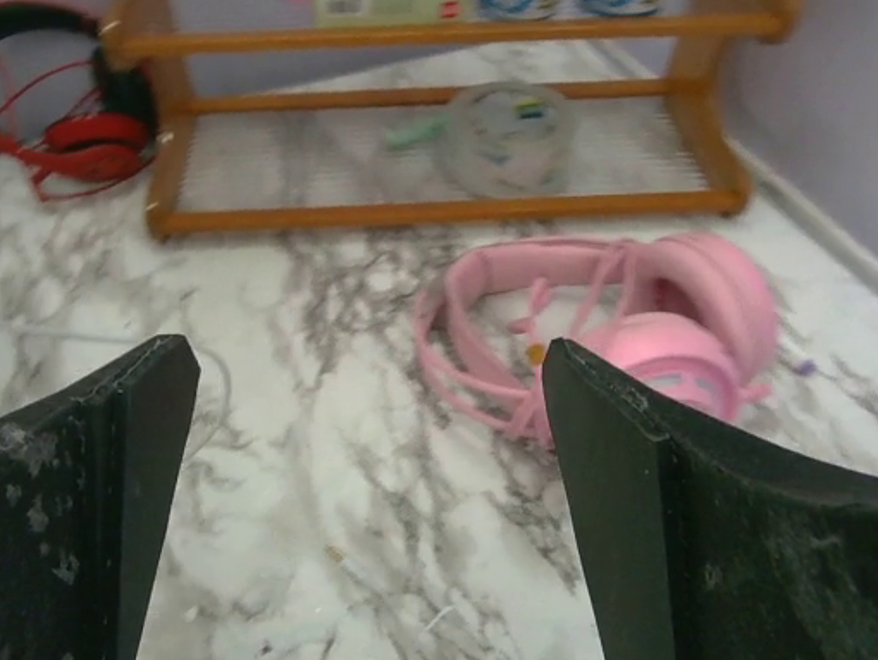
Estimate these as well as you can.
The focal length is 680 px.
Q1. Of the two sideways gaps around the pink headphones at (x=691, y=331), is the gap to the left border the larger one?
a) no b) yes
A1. b) yes

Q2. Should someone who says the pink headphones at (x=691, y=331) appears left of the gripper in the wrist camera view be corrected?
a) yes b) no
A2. a) yes

